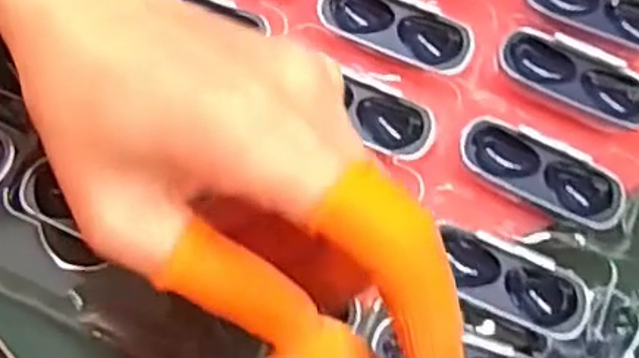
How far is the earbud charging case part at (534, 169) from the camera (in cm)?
31.1
